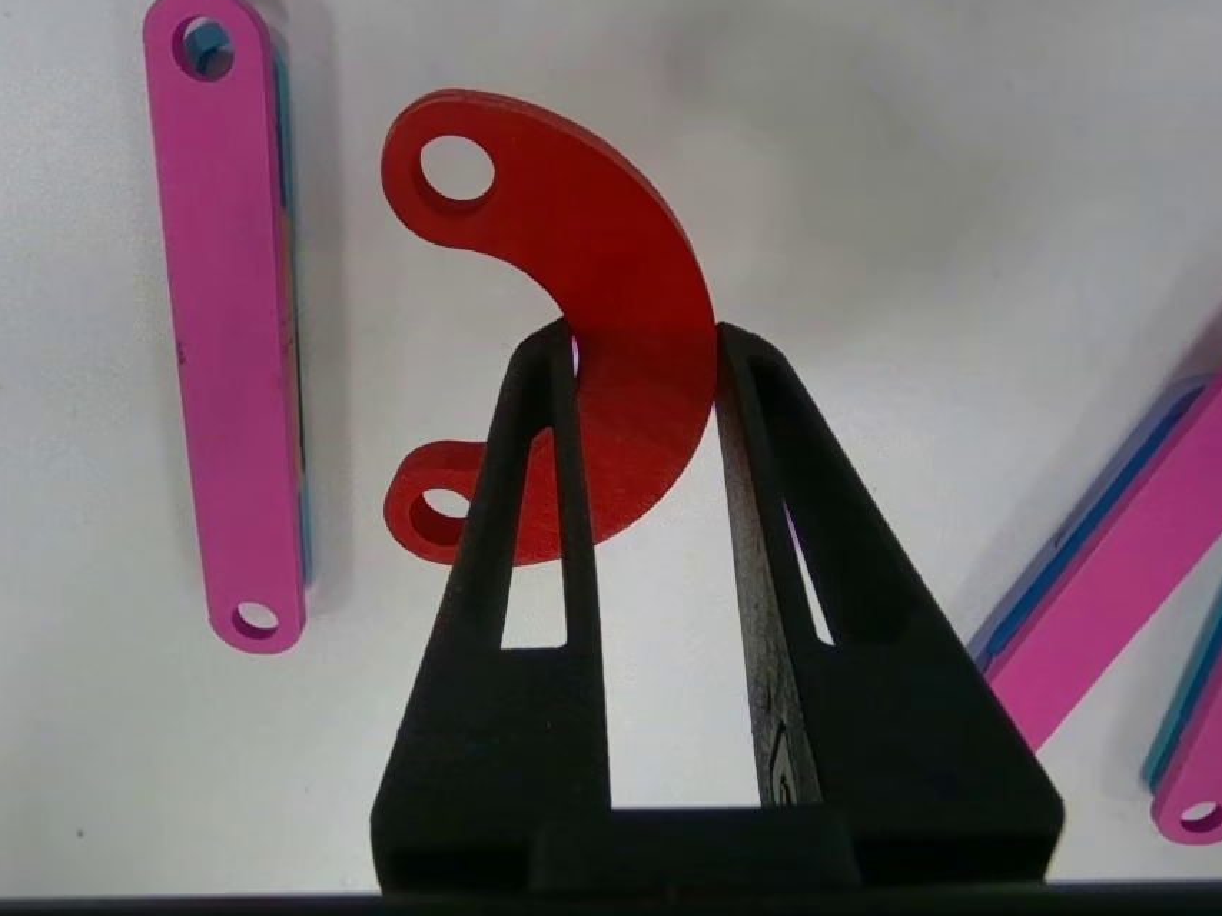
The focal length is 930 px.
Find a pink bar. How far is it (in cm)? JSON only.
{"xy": [212, 116], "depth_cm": 15.0}
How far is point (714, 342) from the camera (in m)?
0.12
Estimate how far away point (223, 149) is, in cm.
15.2
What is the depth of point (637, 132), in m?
0.16
